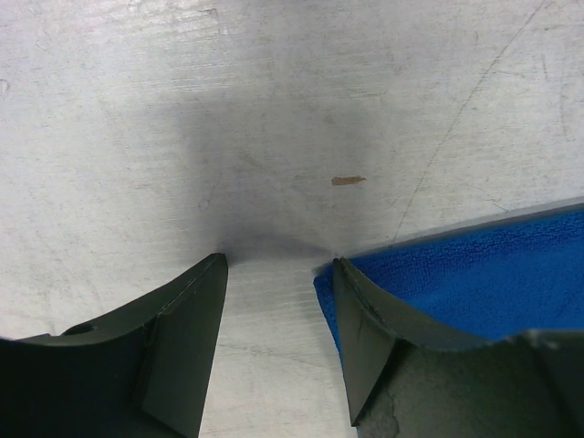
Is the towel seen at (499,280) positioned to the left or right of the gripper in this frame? right
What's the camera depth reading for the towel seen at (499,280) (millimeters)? 160
